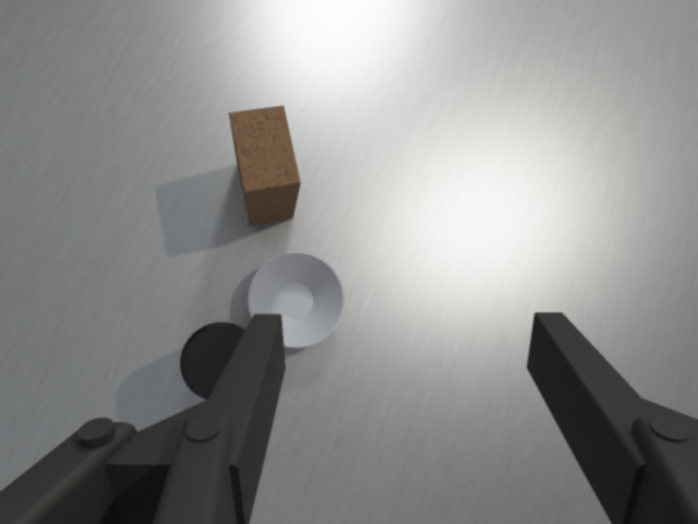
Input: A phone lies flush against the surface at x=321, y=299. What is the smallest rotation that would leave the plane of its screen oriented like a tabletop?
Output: approx. 46°
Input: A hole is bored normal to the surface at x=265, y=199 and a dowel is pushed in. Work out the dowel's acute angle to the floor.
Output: approx. 0°
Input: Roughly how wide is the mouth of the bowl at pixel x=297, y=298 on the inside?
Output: approx. 9.7cm
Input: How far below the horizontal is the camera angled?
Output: approx. 77°
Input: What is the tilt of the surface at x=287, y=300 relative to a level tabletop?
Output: approx. 0°
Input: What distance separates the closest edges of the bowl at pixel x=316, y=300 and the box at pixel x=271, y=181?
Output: approx. 4.2cm
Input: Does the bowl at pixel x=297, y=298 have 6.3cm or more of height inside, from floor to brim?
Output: nope
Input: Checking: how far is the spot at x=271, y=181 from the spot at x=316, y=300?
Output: approx. 16.5cm
